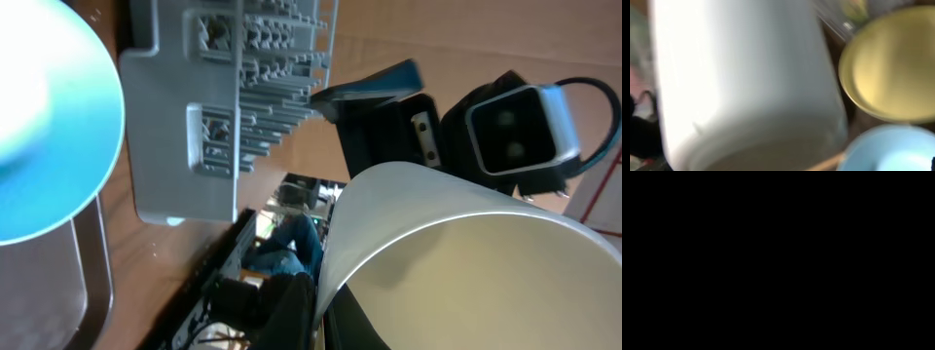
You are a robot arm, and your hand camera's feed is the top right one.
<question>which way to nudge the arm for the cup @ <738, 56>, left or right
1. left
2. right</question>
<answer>1</answer>
